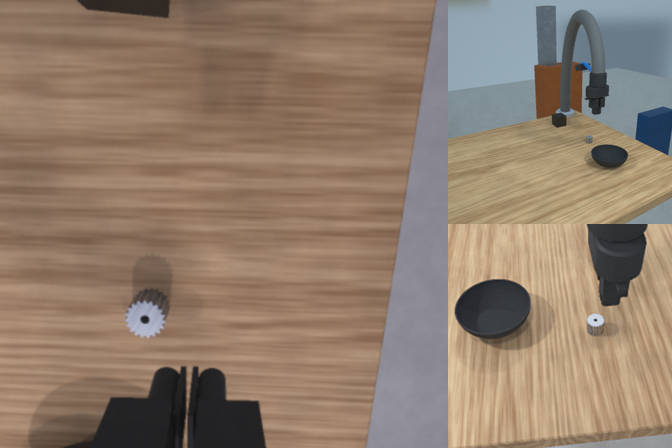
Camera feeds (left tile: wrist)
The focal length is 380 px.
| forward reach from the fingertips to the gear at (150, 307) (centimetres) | 8.4 |
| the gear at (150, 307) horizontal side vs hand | left |
